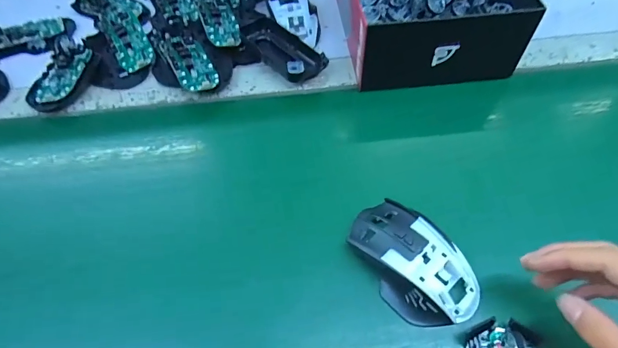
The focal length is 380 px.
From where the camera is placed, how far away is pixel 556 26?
1.641ft

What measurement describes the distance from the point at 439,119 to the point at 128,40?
418mm

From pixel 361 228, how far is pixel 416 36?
0.707 feet

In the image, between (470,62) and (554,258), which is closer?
(554,258)

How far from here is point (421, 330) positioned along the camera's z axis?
0.973ft

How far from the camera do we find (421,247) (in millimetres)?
302

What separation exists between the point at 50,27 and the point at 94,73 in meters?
0.130

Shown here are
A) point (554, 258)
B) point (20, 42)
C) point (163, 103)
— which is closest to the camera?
point (554, 258)

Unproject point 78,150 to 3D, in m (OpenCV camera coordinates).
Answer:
(-0.251, -0.026, 0.412)

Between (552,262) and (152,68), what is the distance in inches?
18.32

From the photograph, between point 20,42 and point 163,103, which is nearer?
point 163,103

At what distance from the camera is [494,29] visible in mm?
402

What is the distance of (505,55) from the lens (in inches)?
16.75

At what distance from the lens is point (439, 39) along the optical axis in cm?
40.3

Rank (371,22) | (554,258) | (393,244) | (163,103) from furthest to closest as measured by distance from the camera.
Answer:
(163,103) → (371,22) → (393,244) → (554,258)

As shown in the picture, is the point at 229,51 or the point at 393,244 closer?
the point at 393,244

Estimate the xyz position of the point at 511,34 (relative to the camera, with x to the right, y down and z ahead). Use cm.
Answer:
(21.7, -15.0, 40.6)

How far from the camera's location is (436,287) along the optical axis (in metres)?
0.293

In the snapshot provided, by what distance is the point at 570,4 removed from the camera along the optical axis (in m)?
0.532

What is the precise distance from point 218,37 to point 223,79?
0.196 feet

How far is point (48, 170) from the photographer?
0.396 meters

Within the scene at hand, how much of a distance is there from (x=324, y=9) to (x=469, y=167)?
316 millimetres

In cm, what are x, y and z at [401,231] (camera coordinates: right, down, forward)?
(7.7, 4.8, 31.4)
